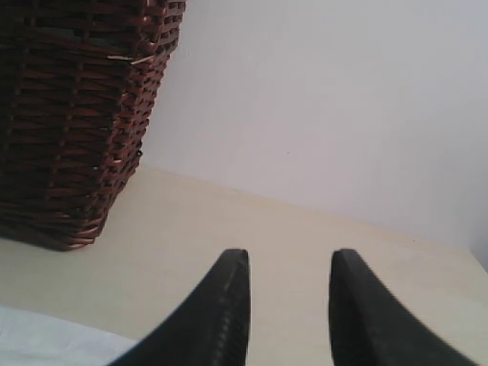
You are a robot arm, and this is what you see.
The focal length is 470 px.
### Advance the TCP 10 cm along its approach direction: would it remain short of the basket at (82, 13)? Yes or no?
yes

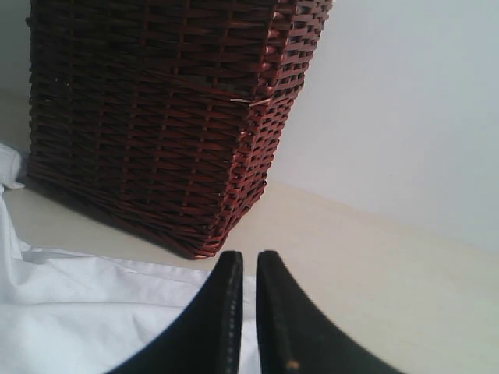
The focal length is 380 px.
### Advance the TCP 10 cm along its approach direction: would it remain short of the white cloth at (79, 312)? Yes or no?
yes

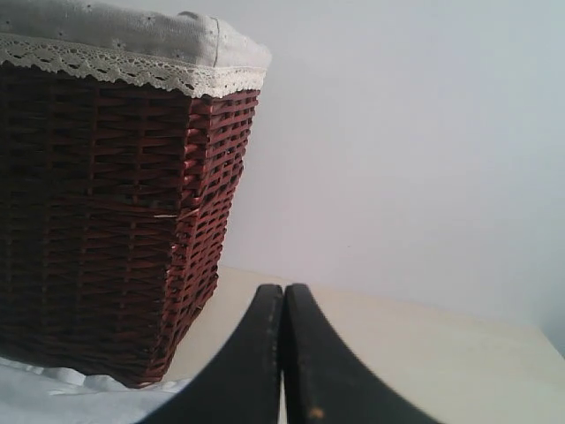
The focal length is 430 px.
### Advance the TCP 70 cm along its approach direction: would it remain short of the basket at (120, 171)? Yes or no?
no

